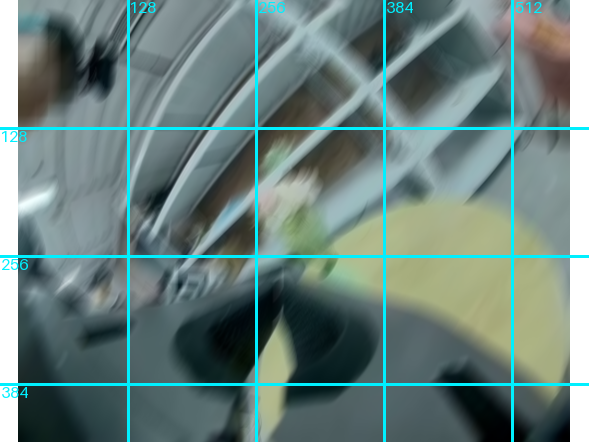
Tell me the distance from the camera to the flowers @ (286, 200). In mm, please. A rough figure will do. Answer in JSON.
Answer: {"answer_mm": 220}
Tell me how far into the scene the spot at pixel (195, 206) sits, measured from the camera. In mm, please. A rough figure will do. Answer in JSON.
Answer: {"answer_mm": 1728}
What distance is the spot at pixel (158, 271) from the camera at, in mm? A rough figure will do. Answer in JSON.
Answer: {"answer_mm": 1896}
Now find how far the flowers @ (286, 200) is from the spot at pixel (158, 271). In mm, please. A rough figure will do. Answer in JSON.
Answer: {"answer_mm": 2641}
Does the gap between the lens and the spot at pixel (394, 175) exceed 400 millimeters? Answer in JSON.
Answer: {"answer": true}
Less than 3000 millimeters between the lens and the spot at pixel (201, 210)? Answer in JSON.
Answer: {"answer": true}
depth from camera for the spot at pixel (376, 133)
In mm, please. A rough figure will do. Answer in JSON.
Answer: {"answer_mm": 1161}
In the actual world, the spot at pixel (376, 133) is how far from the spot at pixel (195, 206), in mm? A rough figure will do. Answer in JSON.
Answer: {"answer_mm": 1994}
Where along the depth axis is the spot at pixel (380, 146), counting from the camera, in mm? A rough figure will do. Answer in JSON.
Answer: {"answer_mm": 1195}
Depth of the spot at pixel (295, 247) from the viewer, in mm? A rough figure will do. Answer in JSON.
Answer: {"answer_mm": 258}
